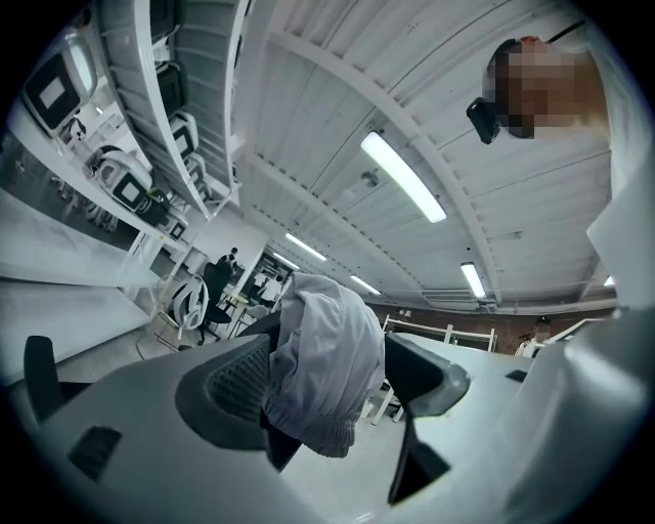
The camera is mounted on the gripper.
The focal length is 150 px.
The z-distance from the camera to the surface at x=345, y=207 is 8.6 ft.
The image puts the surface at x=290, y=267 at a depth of 16.3 ft.
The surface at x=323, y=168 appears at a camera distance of 6.8 ft.
